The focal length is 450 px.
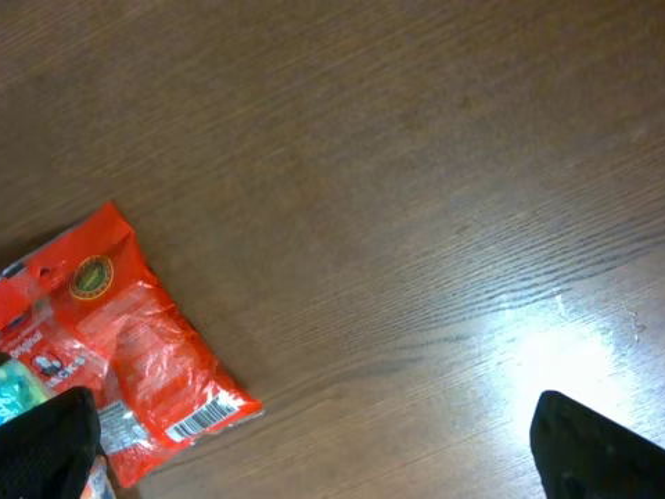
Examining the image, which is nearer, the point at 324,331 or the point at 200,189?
the point at 200,189

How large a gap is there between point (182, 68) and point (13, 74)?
0.102 meters

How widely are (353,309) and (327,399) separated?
0.225 feet

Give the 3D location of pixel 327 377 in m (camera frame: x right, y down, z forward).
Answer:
(-0.004, 0.089, 0.314)

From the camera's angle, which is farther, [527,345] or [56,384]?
[527,345]

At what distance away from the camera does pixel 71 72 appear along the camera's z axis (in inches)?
10.34

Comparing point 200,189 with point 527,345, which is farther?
point 527,345

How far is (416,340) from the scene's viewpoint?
313mm

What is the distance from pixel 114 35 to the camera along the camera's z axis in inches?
10.24

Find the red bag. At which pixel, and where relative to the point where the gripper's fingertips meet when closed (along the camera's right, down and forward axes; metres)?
[103, 348], offset (-0.134, 0.025, 0.170)

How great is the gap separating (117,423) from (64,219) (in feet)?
0.437

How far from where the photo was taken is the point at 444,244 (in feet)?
0.987

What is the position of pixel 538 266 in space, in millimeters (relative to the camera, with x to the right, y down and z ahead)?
(139, 12, 309)

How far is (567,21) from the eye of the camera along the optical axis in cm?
27.8

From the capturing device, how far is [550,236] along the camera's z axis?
305mm

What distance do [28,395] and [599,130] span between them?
1.306 feet

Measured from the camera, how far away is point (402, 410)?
323mm

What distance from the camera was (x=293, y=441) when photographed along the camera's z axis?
32.2cm
